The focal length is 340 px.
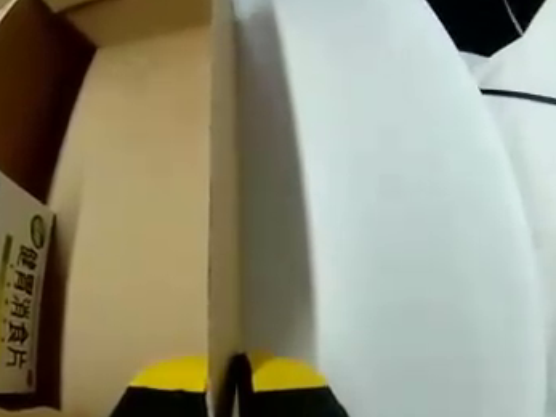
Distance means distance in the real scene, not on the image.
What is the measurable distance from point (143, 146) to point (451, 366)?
0.225 metres

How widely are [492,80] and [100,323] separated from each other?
356 mm

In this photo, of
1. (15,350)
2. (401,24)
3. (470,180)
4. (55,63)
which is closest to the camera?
(15,350)

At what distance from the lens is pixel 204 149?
0.658 feet

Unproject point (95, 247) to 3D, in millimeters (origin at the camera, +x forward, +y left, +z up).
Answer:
(179, 107, -24)

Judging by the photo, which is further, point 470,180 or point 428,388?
point 470,180

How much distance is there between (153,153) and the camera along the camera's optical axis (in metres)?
0.202

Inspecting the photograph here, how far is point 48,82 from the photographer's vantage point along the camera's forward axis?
214 millimetres

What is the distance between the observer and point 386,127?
20.7 centimetres

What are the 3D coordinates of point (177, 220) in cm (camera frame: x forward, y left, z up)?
(18.3, 5.6, -0.7)

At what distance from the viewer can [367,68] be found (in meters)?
0.229

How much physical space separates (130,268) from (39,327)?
7.5 cm

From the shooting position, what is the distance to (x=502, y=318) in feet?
0.510

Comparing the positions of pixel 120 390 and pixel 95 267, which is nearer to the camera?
pixel 120 390

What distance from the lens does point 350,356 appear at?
0.504 ft

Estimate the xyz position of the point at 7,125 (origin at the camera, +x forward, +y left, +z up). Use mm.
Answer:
(169, 179, 57)

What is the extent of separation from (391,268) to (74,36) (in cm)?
30.3

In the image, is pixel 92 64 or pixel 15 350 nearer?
pixel 15 350

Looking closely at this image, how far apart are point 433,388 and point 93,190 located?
0.232 meters

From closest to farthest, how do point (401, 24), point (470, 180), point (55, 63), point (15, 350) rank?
point (15, 350), point (470, 180), point (55, 63), point (401, 24)

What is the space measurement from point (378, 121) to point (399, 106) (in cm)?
2.2

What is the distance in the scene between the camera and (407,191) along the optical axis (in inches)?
7.42

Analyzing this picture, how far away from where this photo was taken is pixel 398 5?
0.873 ft
